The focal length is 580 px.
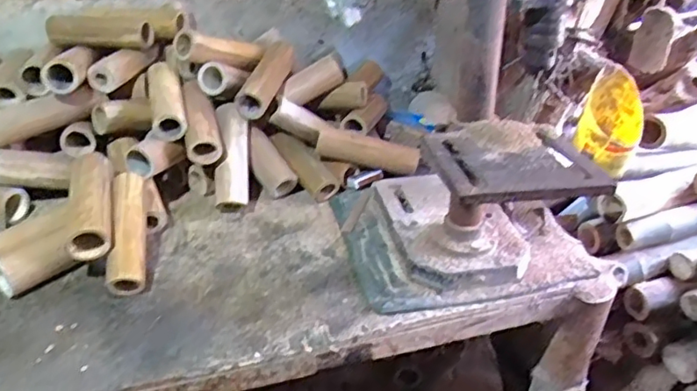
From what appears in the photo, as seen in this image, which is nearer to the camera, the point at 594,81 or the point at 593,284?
the point at 593,284

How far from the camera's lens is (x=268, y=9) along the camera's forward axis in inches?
46.39

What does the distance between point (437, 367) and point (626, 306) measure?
340 mm

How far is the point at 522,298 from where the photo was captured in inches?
31.27

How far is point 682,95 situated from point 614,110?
0.73 m

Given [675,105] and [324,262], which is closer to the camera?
[324,262]

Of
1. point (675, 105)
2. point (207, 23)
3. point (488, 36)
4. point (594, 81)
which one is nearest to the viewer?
point (488, 36)

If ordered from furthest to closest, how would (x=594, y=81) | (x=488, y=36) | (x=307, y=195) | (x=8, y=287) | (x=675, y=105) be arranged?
(x=675, y=105)
(x=307, y=195)
(x=594, y=81)
(x=8, y=287)
(x=488, y=36)

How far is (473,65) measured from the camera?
0.69 metres

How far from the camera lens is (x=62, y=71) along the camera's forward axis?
2.984ft

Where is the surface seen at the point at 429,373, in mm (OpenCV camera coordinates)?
(150, 328, 1075)

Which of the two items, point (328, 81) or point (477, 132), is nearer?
point (477, 132)

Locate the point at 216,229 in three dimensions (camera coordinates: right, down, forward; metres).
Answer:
(-0.212, 0.054, 0.932)

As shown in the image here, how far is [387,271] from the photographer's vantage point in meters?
0.83

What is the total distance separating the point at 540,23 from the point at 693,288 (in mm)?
642

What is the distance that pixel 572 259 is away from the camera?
2.732 ft

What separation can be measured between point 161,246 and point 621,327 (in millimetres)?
750

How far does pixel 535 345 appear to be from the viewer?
1.09 m

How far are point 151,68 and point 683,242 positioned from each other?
95.1cm

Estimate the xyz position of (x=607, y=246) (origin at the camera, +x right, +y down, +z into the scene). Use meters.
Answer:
(0.441, 0.087, 0.990)

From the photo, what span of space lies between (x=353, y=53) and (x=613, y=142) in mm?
623

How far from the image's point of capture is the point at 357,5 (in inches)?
25.59

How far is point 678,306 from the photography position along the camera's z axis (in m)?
0.92
